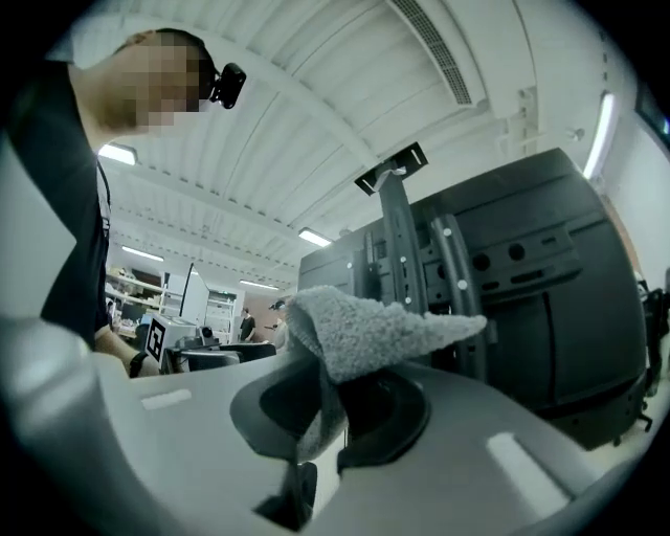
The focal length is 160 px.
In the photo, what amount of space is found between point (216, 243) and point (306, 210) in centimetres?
232.5

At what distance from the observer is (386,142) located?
4.149 ft

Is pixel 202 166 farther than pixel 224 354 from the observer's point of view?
Yes

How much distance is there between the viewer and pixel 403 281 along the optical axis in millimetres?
315

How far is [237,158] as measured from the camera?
1358 millimetres

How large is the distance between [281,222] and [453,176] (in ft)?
8.296

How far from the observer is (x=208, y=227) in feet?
8.004

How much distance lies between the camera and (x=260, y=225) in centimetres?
223.0

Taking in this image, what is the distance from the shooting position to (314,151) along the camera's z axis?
4.513 feet

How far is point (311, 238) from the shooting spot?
6.979ft

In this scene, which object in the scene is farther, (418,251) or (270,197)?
(270,197)

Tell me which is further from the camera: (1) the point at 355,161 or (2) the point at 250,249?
(2) the point at 250,249

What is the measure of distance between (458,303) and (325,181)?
190.1 cm

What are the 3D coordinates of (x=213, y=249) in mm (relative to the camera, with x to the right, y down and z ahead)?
(-2677, -394, 2926)

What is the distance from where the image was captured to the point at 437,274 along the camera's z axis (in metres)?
0.273

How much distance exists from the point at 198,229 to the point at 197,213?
59.6cm

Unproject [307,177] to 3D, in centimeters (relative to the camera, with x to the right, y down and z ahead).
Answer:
(-33.7, -105.3, 168.3)
